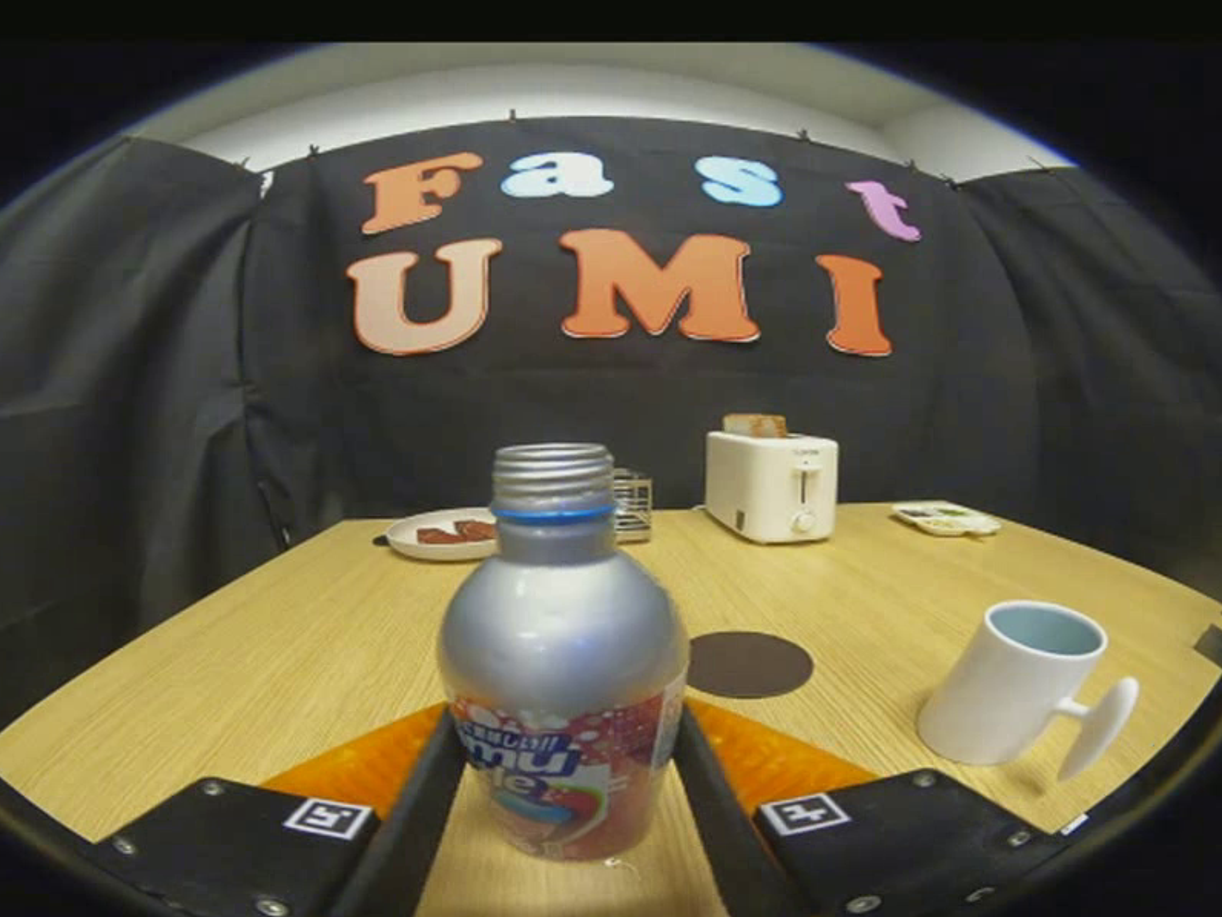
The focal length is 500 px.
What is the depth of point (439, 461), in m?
0.801
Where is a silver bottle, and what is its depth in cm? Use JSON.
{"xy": [564, 682], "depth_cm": 10.5}
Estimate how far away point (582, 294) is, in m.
0.684
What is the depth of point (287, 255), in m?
0.671
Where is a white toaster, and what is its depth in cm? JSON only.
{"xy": [771, 486], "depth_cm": 52.1}
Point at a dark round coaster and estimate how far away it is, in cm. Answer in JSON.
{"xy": [749, 664], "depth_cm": 27.0}
